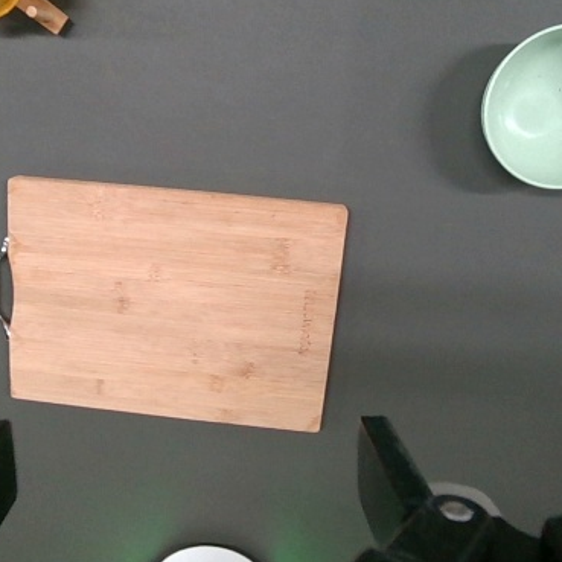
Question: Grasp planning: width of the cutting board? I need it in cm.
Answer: 32.4 cm

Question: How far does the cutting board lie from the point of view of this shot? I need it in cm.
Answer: 59.0 cm

